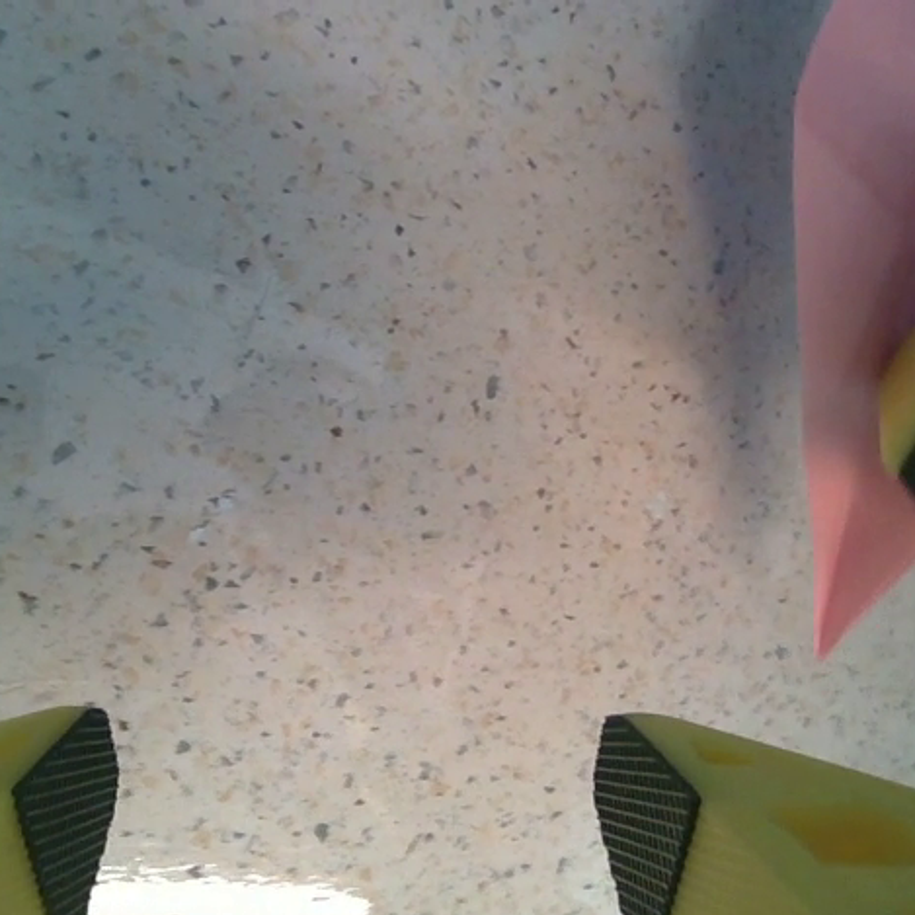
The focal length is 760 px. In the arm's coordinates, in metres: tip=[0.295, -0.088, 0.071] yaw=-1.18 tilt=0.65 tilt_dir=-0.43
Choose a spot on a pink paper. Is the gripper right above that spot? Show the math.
Pink paper: at (884, 86)
Going straight down, the gripper lands at: (201, 630)
Error right in the picture ≈ 0.151 m
Error up in the picture ≈ 0.118 m
Picture right, in the arm's axes = (cos(yaw), sin(yaw)) = (cos(-1.18), sin(-1.18)) = (0.381, -0.925)
Picture up, in the arm's axes = (-sin(yaw), cos(yaw)) = (0.925, 0.381)
Move = error right * picture right + error up * picture up = 0.151 * (0.381, -0.925) + 0.118 * (0.925, 0.381) = (0.167, -0.095) m
Goal = tip + move = (0.295, -0.088) + (0.167, -0.095) = (0.462, -0.183) m
Length of the move = sqrt(0.167^2 + (-0.095)^2) = 0.192 m
Lined up (within 0.02 m)? 0.192 >= 0.02, so no
